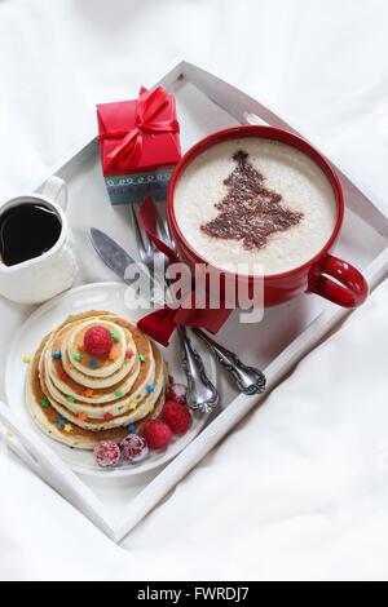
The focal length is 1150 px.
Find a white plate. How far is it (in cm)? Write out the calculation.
Location: (47, 324)
Endpoints: (44, 304), (158, 464)
Apparent size = √((158 - 44)² + (464 - 304)²) = 196 px
Real size ≈ 16.0 cm
Depth = focal length × real size / apparent size = 1150 × 16.0 / 196 = 93.9 cm
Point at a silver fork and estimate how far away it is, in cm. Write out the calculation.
Location: (190, 355)
Endpoints: (133, 203), (208, 412)
Apparent size = √((208 - 133)² + (412 - 203)²) = 222 px
Real size ≈ 17.7 cm
Depth = focal length × real size / apparent size = 1150 × 17.7 / 222 = 91.7 cm
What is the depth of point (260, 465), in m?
0.883
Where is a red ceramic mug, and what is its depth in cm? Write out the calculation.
Location: (307, 274)
Endpoints: (201, 142), (353, 305)
Apparent size = √((353 - 201)² + (305 - 142)²) = 223 px
Real size ≈ 17.0 cm
Depth = focal length × real size / apparent size = 1150 × 17.0 / 223 = 87.7 cm
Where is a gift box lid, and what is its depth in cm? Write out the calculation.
Location: (145, 129)
Endpoints: (101, 149), (175, 120)
Apparent size = √((175 - 101)² + (149 - 120)²) = 79 px
Real size ≈ 6.4 cm
Depth = focal length × real size / apparent size = 1150 × 6.4 / 79 = 93.2 cm
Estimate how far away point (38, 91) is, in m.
1.049
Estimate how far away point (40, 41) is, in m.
1.066
